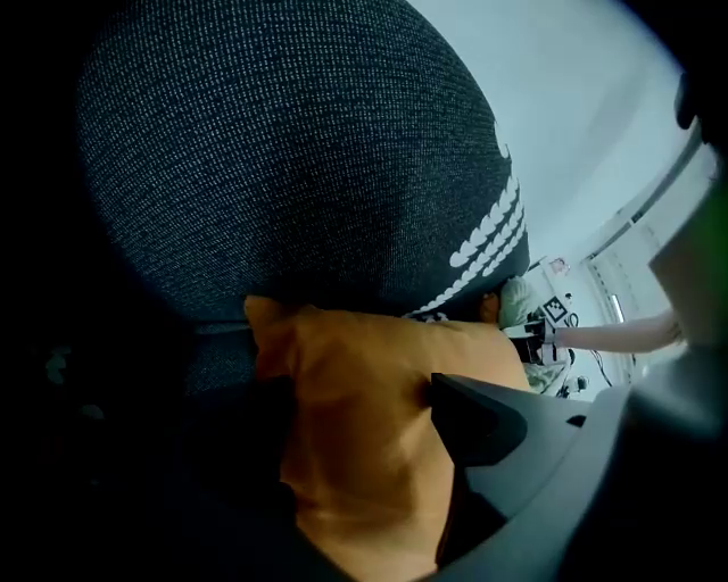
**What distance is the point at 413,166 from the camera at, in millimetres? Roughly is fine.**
89 millimeters.

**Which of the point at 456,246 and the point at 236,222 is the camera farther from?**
The point at 456,246.

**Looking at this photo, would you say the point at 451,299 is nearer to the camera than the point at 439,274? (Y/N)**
N.

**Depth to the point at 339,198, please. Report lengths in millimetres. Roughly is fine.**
90 millimeters.

